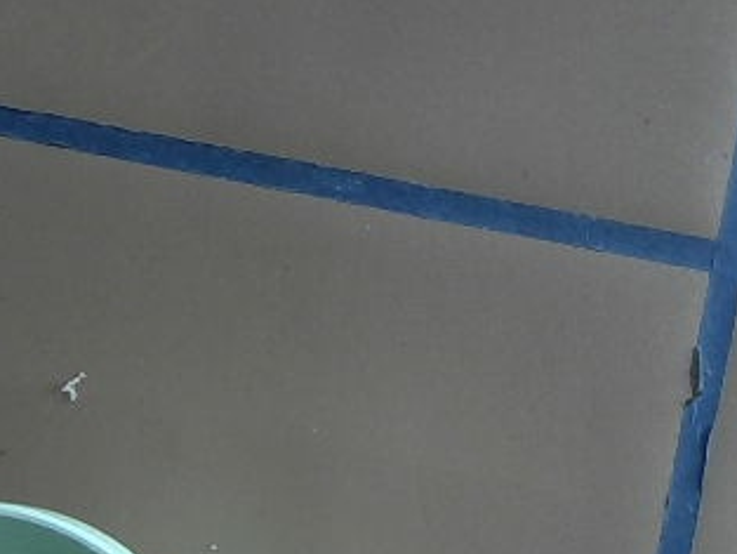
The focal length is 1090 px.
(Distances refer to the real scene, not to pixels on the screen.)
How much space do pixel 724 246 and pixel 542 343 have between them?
0.063 meters

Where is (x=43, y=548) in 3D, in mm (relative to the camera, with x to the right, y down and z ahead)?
(-94, 78, 315)

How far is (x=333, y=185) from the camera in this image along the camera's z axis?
33.6 centimetres

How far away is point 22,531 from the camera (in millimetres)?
305

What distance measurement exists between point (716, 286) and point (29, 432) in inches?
8.52

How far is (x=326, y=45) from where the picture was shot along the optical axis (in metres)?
0.336

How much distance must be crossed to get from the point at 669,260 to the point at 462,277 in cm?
6.4

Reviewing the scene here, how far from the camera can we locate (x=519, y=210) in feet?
1.098

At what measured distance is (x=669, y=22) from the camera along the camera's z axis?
334 millimetres

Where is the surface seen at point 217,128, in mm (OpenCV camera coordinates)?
(-47, -46, 337)

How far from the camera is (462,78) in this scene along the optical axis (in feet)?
1.099

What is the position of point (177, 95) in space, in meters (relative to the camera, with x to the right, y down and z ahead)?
(-0.059, -0.056, 0.337)

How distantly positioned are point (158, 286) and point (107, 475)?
2.38 inches

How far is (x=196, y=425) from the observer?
13.25 inches

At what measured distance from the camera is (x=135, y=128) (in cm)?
33.7

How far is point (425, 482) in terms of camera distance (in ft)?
1.097

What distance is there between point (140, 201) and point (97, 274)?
0.086 feet

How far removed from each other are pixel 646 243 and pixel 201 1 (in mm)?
156
